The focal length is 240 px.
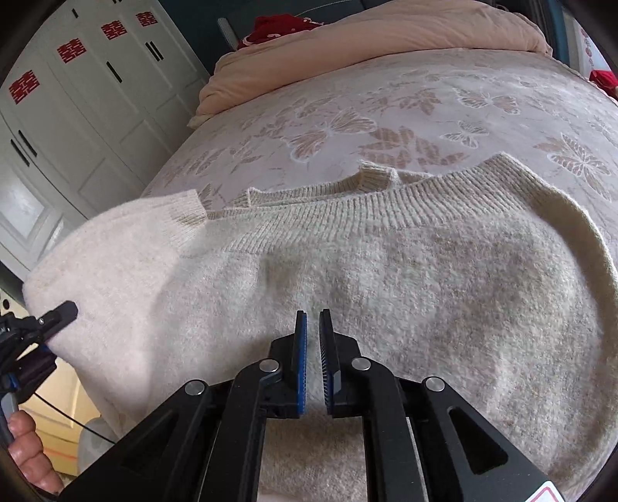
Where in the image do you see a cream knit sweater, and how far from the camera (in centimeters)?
[406, 278], 12.8 centimeters

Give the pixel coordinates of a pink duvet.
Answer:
(367, 34)

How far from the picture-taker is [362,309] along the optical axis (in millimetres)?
127

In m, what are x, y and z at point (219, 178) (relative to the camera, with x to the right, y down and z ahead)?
(-0.161, -0.145, 0.387)

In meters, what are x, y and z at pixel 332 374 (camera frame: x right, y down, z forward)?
(0.008, 0.039, 0.076)

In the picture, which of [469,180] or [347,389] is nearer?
[347,389]

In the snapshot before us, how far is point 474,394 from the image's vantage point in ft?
0.241

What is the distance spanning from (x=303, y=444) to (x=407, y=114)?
389mm

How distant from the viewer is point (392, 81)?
1.280ft

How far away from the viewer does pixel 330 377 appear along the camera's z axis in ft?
0.247

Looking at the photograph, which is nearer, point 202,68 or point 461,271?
point 461,271

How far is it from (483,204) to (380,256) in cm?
8.7

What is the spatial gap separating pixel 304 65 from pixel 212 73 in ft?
4.965

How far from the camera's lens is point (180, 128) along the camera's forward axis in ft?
4.350

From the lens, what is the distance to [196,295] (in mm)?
181

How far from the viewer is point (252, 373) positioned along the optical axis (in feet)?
0.247

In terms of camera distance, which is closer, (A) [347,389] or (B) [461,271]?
(A) [347,389]

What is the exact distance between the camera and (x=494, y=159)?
0.486ft

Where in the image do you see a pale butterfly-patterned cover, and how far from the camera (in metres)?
(386, 115), 0.302 metres

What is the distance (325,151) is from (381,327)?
9.99 inches
